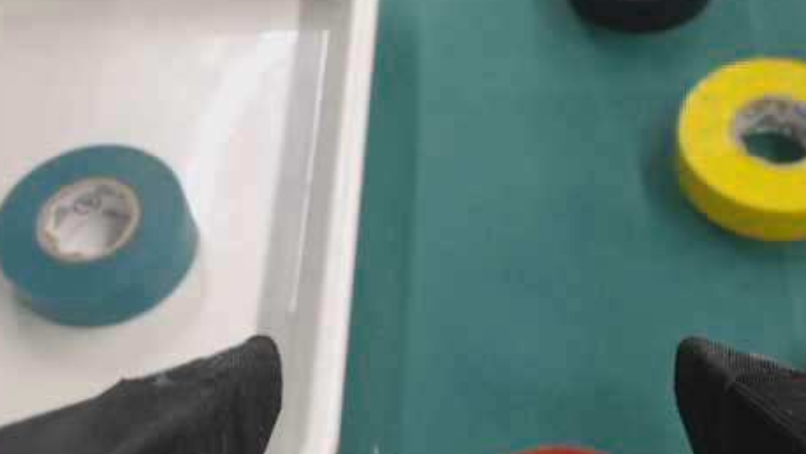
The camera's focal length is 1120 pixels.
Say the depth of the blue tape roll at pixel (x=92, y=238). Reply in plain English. The picture puts the blue tape roll at pixel (x=92, y=238) at a depth of 0.428 metres.
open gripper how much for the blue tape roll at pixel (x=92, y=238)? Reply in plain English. The blue tape roll at pixel (x=92, y=238) is approximately 0.068 metres in width.
